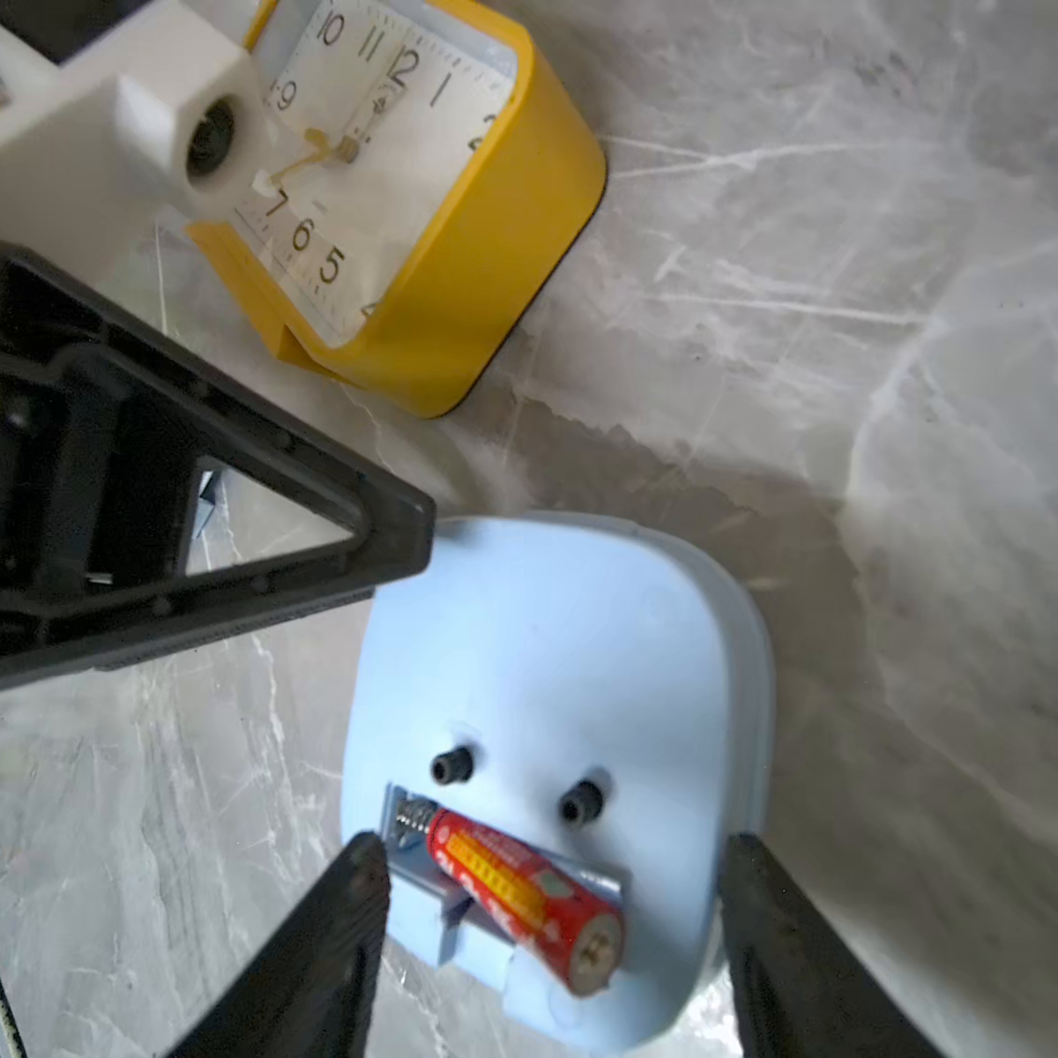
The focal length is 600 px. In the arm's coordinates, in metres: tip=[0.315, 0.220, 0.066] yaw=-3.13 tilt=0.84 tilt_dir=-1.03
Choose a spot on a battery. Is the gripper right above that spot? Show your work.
Battery: pixel (531, 897)
Going straight down, the gripper lands at: (590, 846)
Gap right in the picture ≈ -0.007 m
Gap up in the picture ≈ -0.007 m
Picture right, in the arm's axes = (cos(yaw), sin(yaw)) = (cos(-3.13), sin(-3.13)) = (-1.000, -0.012)
Picture up, in the arm's axes = (-sin(yaw), cos(yaw)) = (0.012, -1.000)
Move = gap right × picture right + gap up × picture up = -0.007 × (-1.000, -0.012) + (-0.007) × (0.012, -1.000) = (0.007, 0.007) m
Target = tip + move = (0.315, 0.220) + (0.007, 0.007) = (0.322, 0.227) m
Length of the move = √(0.007² + 0.007²) = 0.010 m
Lined up (within 0.02 m)? 0.010 < 0.02, so yes
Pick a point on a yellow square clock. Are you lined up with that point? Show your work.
Yellow square clock: pixel (466, 236)
Going straight down, the gripper lands at: (590, 846)
Gap right in the picture ≈ -0.035 m
Gap up in the picture ≈ 0.132 m
Picture right, in the arm's axes = (cos(yaw), sin(yaw)) = (cos(-3.13), sin(-3.13)) = (-1.000, -0.012)
Picture up, in the arm's axes = (-sin(yaw), cos(yaw)) = (0.012, -1.000)
Move = gap right × picture right + gap up × picture up = -0.035 × (-1.000, -0.012) + 0.132 × (0.012, -1.000) = (0.037, -0.132) m
Target = tip + move = (0.315, 0.220) + (0.037, -0.132) = (0.352, 0.088) m
Length of the move = √(0.037² + (-0.132)²) = 0.137 m
Lined up (within 0.02 m)? 0.137 ≥ 0.02, so no
